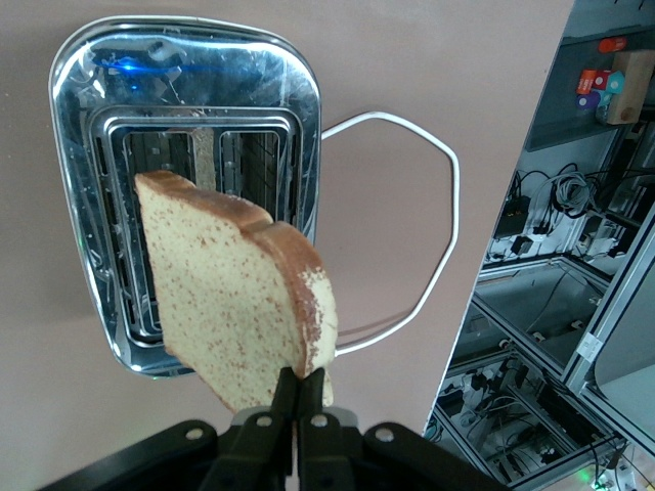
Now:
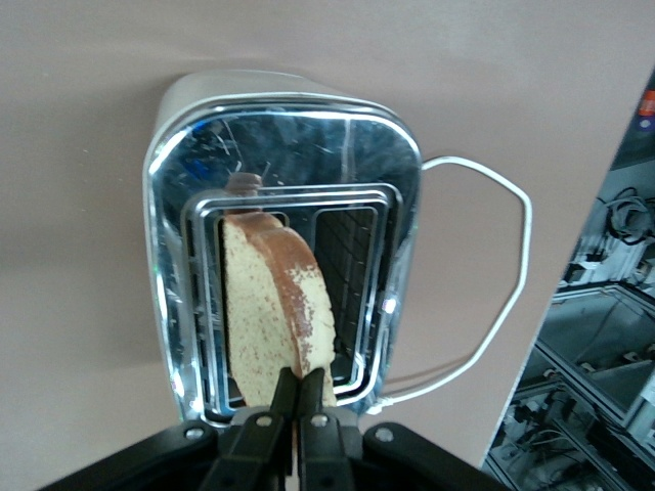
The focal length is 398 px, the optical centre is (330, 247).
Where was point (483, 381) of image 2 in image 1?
[425, 334]
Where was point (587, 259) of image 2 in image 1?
[534, 232]
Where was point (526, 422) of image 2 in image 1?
[483, 390]
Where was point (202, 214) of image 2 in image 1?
[109, 131]
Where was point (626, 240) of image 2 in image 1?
[570, 214]
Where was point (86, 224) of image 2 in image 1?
[14, 171]
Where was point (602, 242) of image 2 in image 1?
[547, 216]
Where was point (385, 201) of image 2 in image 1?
[287, 126]
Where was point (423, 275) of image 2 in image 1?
[359, 229]
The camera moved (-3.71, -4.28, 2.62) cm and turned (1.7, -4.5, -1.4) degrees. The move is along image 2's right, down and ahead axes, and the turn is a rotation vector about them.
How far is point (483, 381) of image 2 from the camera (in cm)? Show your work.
Match in image 1: (425, 334)
Lens distortion: small
Corrected for the turn = (425, 334) rotated by (-1.7, 4.5, 1.4) degrees = (457, 351)
Shift in y = 351 - 381 = -30 px
Pixels from centre = 351 - 247 = 104 px
Depth = (focal length * move down - pixels from centre * move ahead) / shift = (398 * (-4.28) - 104 * 2.62) / (-30) = (-1703.44 - 272.48) / (-30) = -1975.92 / (-30) = 65.9 cm
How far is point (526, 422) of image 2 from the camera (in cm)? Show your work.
Match in image 1: (483, 390)
Lens distortion: small
Corrected for the turn = (483, 390) rotated by (-1.7, 4.5, 1.4) degrees = (518, 413)
Shift in y = 413 - 422 = -9 px, too small to triangulate
Depth ≈ 217.0 cm
